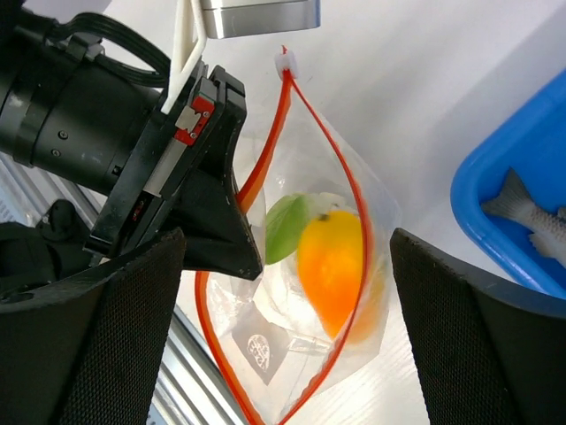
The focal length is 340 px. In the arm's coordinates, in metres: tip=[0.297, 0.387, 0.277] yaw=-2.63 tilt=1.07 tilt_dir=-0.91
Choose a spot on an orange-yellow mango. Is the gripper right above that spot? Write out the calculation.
Orange-yellow mango: pixel (332, 261)
Spot straight below the gripper: (320, 253)
Offset right in the image ~ 0.009 m
Offset up in the image ~ -0.006 m
Image right, in the arm's axes = (cos(yaw), sin(yaw)) = (cos(-2.63), sin(-2.63)) = (-0.872, -0.490)
Image up, in the arm's axes = (-sin(yaw), cos(yaw)) = (0.490, -0.872)
Move = offset right * image right + offset up * image up = 0.009 * (-0.872, -0.490) + (-0.006) * (0.490, -0.872) = (-0.011, 0.001) m
New position = tip + move = (0.297, 0.387) + (-0.011, 0.001) = (0.286, 0.388) m
Distance to move = sqrt((-0.011)**2 + 0.001**2) = 0.011 m
Lined up (within 0.02 m)? 0.011 < 0.02, so yes
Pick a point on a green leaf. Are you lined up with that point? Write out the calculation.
Green leaf: pixel (285, 226)
Spot straight below the gripper: (320, 253)
Offset right in the image ~ -0.031 m
Offset up in the image ~ 0.023 m
Image right, in the arm's axes = (cos(yaw), sin(yaw)) = (cos(-2.63), sin(-2.63)) = (-0.872, -0.490)
Image up, in the arm's axes = (-sin(yaw), cos(yaw)) = (0.490, -0.872)
Move = offset right * image right + offset up * image up = -0.031 * (-0.872, -0.490) + 0.023 * (0.490, -0.872) = (0.038, -0.005) m
New position = tip + move = (0.297, 0.387) + (0.038, -0.005) = (0.335, 0.382) m
Distance to move = sqrt(0.038**2 + (-0.005)**2) = 0.038 m
Lined up (within 0.02 m)? 0.038 >= 0.02, so no
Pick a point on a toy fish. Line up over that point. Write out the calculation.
Toy fish: pixel (522, 208)
Spot straight below the gripper: (320, 253)
Offset right in the image ~ 0.184 m
Offset up in the image ~ 0.042 m
Image right, in the arm's axes = (cos(yaw), sin(yaw)) = (cos(-2.63), sin(-2.63)) = (-0.872, -0.490)
Image up, in the arm's axes = (-sin(yaw), cos(yaw)) = (0.490, -0.872)
Move = offset right * image right + offset up * image up = 0.184 * (-0.872, -0.490) + 0.042 * (0.490, -0.872) = (-0.140, -0.127) m
New position = tip + move = (0.297, 0.387) + (-0.140, -0.127) = (0.157, 0.260) m
Distance to move = sqrt((-0.140)**2 + (-0.127)**2) = 0.189 m
Lined up before moving (within 0.02 m)? 0.189 >= 0.02, so no
